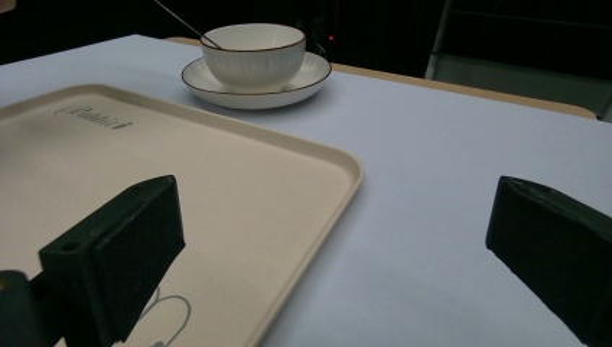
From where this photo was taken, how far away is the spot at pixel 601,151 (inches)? The depth is 11.4 inches.
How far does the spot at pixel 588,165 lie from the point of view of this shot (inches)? It's about 10.7 inches away.
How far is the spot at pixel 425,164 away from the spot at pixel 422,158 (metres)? 0.009 metres or so.
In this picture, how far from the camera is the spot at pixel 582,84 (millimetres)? 1331 millimetres from the camera.
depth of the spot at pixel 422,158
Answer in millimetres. Close to 278 millimetres.
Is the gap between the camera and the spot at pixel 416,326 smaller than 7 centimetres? Nope
